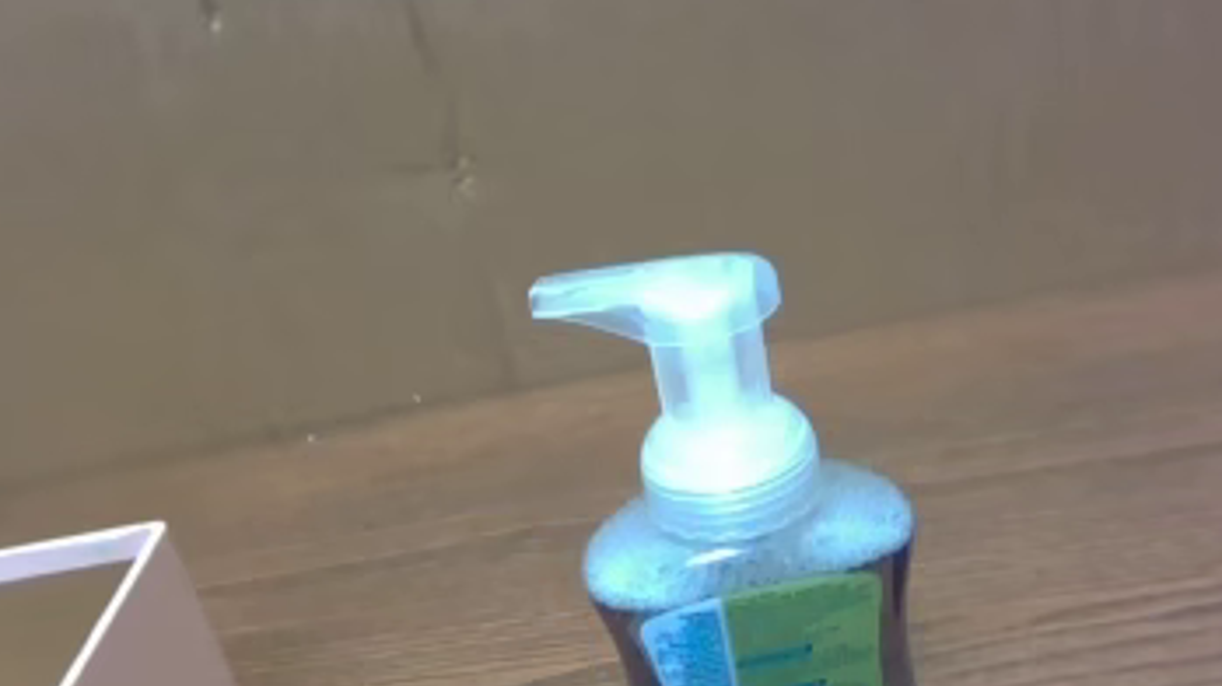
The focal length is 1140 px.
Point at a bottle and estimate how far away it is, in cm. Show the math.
Location: (751, 558)
Edge pixels: (590, 586), (913, 523)
Span in pixels = sqrt((913 - 590)^2 + (586 - 523)^2) = 329 px
Actual span: about 7.9 cm
Depth = focal length * actual span / span in pixels = 1140 * 7.9 / 329 = 27.4 cm
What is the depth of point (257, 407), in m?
0.667
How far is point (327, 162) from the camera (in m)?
0.588
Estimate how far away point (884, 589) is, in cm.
27.3
